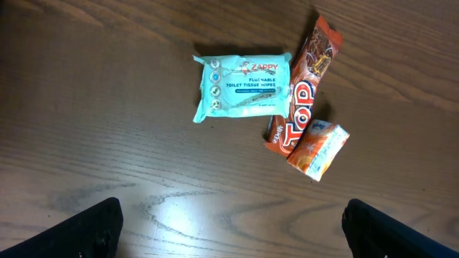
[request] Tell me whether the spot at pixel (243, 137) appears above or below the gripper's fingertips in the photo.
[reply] above
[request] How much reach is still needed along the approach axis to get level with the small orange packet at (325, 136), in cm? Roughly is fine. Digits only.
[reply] 18
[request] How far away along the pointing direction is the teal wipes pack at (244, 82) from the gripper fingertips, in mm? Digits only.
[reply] 200
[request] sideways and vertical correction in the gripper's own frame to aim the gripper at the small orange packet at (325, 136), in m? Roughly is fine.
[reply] 0.12 right, 0.06 down
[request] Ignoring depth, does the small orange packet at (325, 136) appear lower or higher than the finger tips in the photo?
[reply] higher
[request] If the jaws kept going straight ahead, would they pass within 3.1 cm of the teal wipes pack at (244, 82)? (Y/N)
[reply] Y
